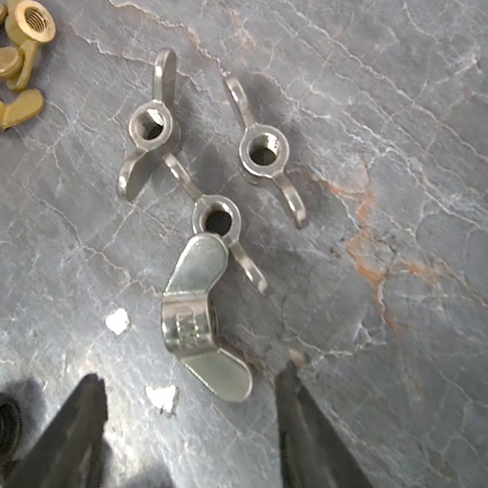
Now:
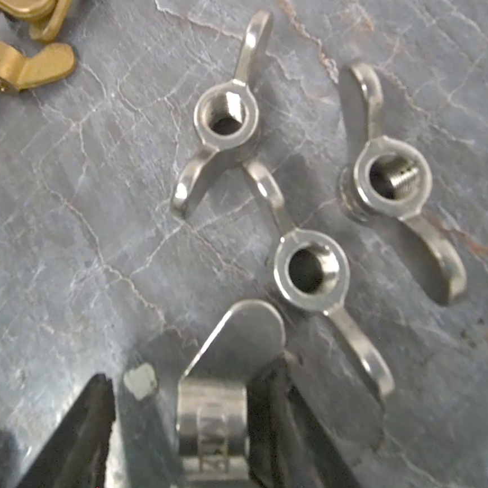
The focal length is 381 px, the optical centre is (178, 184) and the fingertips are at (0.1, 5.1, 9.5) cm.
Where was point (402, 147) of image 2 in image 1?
[269, 128]
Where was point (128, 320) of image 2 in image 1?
[104, 281]
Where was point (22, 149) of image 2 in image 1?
[13, 172]
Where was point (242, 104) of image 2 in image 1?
[161, 115]
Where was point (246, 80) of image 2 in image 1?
[162, 98]
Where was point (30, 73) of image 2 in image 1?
[11, 115]
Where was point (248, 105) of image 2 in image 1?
[165, 116]
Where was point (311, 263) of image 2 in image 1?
[227, 219]
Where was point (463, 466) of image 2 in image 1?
[337, 337]
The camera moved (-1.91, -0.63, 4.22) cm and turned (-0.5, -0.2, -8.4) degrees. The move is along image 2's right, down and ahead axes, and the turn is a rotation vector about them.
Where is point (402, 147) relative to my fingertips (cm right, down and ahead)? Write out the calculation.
Same point in image 1: (269, 128)
Lens distortion: small
Without the rotation = (269, 128) rotated by (0.5, 0.2, 8.4) degrees = (278, 139)
Parallax in x = 278 - 402 = -124 px
Pixels from centre = 278 - 178 = 100 px
Depth = (focal length · move right - pixels from centre · move ahead) / parallax = (381 · (-1.91) - 100 · 4.22) / (-124) = (-727.71 - 422) / (-124) = -1149.71 / (-124) = 9.3 cm
Right of the camera = (x - centre x) · depth / focal length = (402 - 178) · 9.3 / 381 = 5.5 cm
Down from the camera = (y - centre y) · depth / focal length = (147 - 184) · 9.3 / 381 = -0.9 cm
From the fingertips = (right, down, depth) - fingertips = (5.5, -0.9, 9.3) - (0.1, 5.1, 9.5) = (5.4, -6.0, -0.2) cm
Would the fingertips close on that exact spot? no
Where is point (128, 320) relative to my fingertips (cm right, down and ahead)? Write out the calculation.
Same point in image 1: (104, 281)
Lens distortion: small
Without the rotation = (104, 281) rotated by (0.5, 0.2, 8.4) degrees = (92, 266)
Parallax in y = 266 - 320 = -54 px
Pixels from centre = 266 - 184 = 82 px
Depth = (focal length · move down - pixels from centre · move ahead) / parallax = (381 · (-0.63) - 82 · 4.22) / (-54) = (-240.03 - 346.04) / (-54) = -586.07 / (-54) = 10.9 cm
Right of the camera ≈ -1.4 cm
Down from the camera ≈ 3.6 cm
From the fingertips = (right, down, depth) - fingertips = (-1.4, 3.6, 10.9) - (0.1, 5.1, 9.5) = (-1.5, -1.5, 1.4) cm
Would the fingertips close on that exact spot? no
